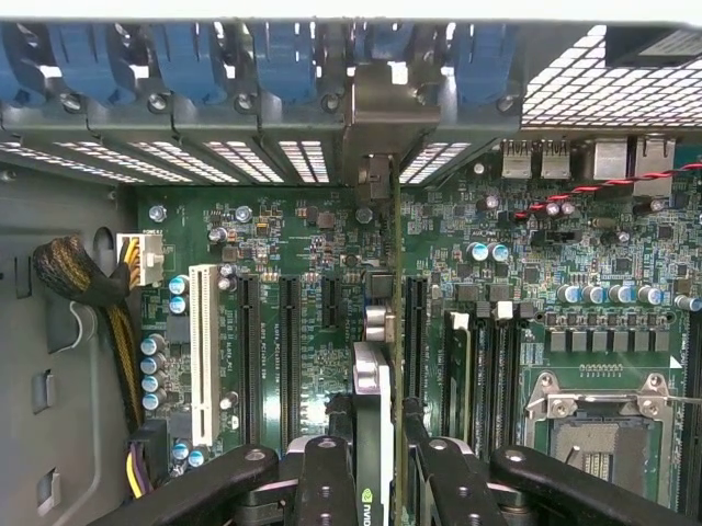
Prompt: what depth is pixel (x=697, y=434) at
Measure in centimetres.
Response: 22 centimetres

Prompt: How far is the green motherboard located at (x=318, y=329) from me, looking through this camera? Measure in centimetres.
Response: 21 centimetres

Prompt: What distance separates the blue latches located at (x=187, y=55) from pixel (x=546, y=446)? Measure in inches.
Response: 9 inches

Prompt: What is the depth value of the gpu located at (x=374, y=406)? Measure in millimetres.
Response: 131 millimetres

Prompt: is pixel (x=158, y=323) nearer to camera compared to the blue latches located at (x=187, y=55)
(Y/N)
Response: N

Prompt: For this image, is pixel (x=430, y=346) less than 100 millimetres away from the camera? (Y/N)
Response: N

